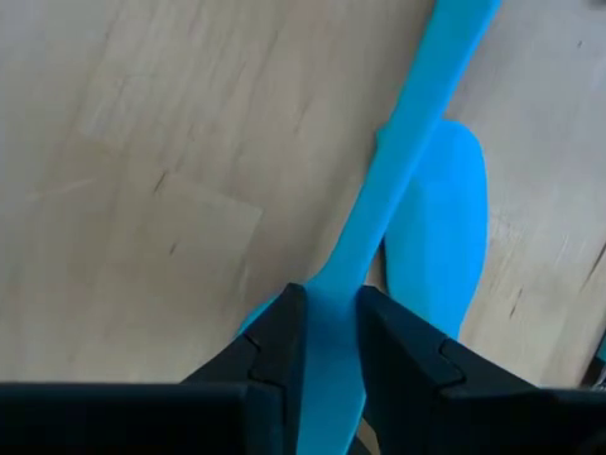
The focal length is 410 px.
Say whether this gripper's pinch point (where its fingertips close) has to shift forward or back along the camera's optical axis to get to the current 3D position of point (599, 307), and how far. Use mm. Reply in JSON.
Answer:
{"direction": "forward", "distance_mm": 67}

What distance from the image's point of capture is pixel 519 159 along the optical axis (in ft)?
0.435

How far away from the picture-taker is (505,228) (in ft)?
0.452

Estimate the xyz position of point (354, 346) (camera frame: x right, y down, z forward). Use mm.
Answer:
(13, 30, 103)

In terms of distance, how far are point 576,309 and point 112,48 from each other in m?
0.187

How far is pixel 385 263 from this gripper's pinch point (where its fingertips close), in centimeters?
2.1

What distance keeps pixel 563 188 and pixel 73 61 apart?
0.154m

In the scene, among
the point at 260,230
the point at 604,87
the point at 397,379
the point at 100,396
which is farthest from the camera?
the point at 604,87

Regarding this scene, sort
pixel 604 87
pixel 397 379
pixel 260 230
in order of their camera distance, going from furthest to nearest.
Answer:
pixel 604 87, pixel 260 230, pixel 397 379

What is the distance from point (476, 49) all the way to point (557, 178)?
0.059 metres

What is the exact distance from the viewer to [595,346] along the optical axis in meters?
0.184

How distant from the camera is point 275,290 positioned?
105 mm

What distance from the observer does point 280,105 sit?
9.4 centimetres

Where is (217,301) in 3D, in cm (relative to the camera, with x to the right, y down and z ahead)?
(-2.1, 1.8, 9.9)

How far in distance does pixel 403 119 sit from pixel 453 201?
1.24 inches

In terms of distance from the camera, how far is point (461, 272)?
0.129m

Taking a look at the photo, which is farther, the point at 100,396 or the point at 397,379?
the point at 397,379

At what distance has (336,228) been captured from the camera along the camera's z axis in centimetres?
10.9

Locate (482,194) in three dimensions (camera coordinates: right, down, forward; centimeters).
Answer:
(5.4, -1.0, 12.5)

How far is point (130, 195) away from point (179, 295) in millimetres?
26

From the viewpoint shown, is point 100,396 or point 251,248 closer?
point 100,396

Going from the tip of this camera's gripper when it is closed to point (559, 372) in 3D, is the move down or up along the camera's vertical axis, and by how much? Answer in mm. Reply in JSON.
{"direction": "down", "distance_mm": 42}

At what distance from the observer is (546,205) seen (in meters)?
0.144

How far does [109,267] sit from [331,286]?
5.2 cm

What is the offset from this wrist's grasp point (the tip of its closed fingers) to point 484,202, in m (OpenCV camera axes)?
(0.048, -0.028, 0.016)

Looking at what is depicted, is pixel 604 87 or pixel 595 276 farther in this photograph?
pixel 595 276

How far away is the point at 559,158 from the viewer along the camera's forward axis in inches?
5.55
